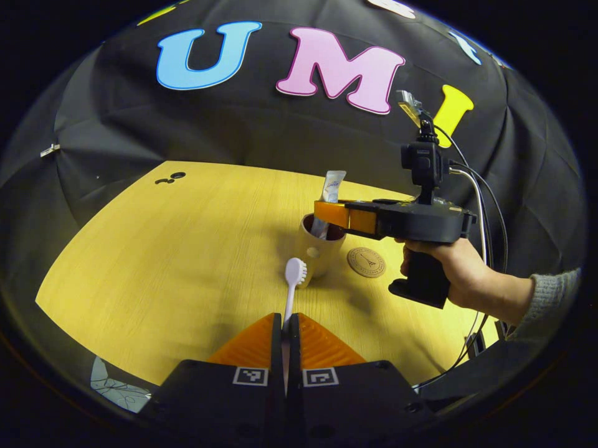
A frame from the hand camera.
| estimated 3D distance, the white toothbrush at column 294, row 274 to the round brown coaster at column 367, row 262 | 28.8 centimetres |
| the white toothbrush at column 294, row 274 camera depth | 16.4 centimetres |
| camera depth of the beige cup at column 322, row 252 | 29.0 centimetres |
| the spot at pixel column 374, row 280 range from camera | 36.7 centimetres |
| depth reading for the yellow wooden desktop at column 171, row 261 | 30.3 centimetres |
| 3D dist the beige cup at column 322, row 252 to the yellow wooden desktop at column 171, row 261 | 26.7 centimetres |
